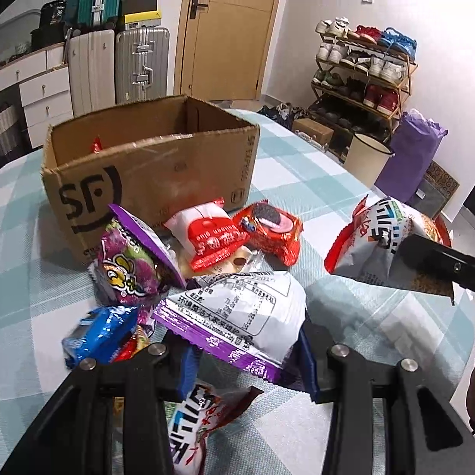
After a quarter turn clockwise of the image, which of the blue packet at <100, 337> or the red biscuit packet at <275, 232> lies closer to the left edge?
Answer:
the blue packet
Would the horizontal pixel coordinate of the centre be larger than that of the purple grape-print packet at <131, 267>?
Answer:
yes
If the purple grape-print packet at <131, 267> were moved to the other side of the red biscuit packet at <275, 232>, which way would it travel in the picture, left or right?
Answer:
right
